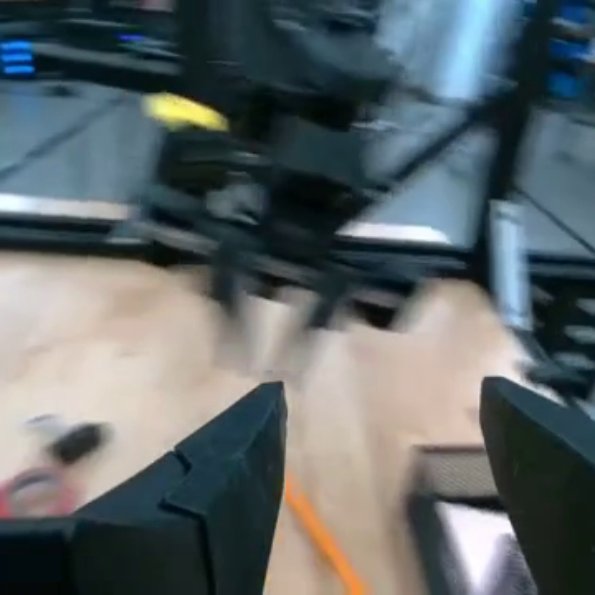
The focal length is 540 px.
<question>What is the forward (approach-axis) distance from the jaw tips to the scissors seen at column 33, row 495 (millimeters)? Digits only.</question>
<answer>166</answer>
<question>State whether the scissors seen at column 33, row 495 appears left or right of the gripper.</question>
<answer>left</answer>
